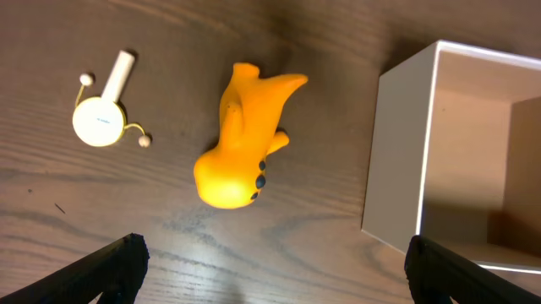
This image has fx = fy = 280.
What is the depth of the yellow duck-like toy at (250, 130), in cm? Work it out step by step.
True span ≈ 13.2 cm
Endpoints: (220, 208), (271, 77)
Apparent span = √((271 - 220)² + (208 - 77)²) = 141 px
Distance = focal length · true span / apparent span = 280 · 13.2 / 141 = 26.2 cm
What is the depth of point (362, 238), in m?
0.323
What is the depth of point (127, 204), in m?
0.292
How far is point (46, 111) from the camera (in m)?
0.285
